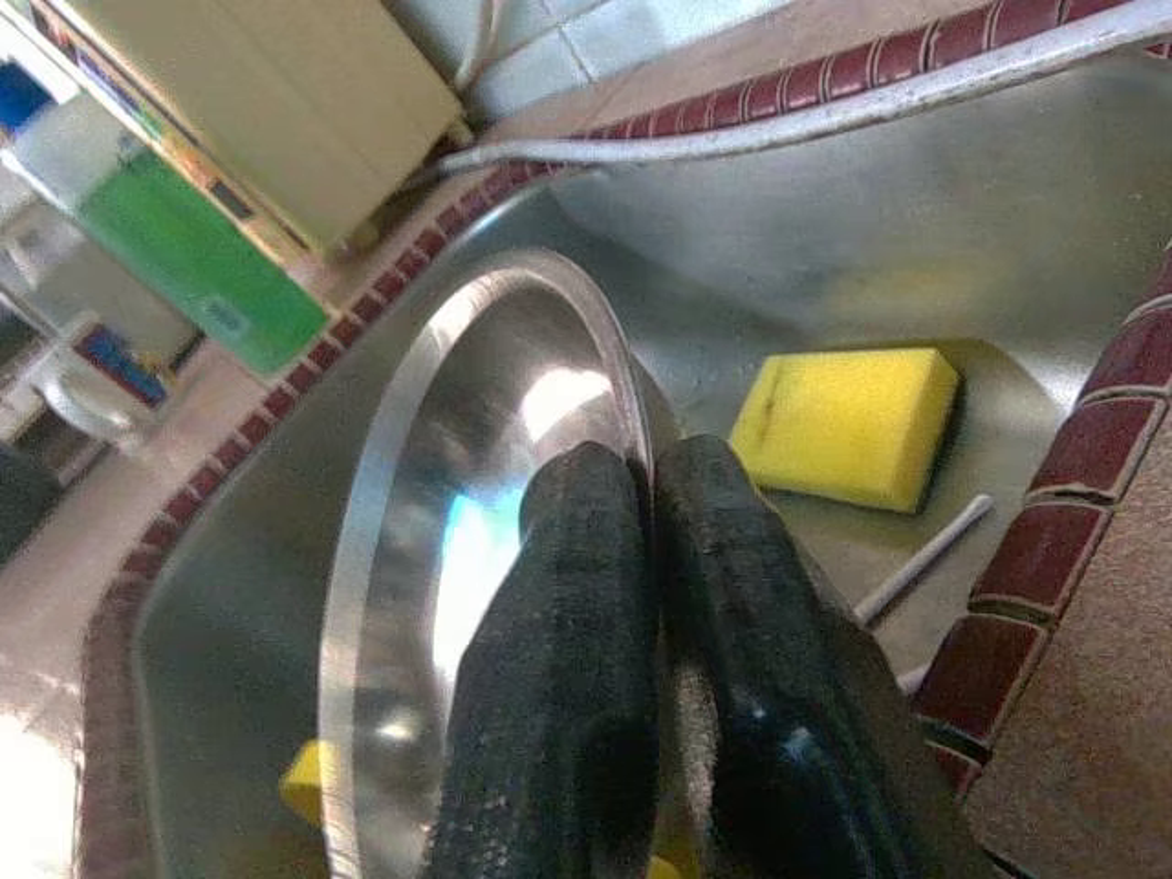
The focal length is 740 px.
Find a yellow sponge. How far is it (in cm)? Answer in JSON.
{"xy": [846, 423], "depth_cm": 30.7}
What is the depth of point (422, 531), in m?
0.218
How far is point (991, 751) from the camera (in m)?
0.098
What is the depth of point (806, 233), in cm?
27.8
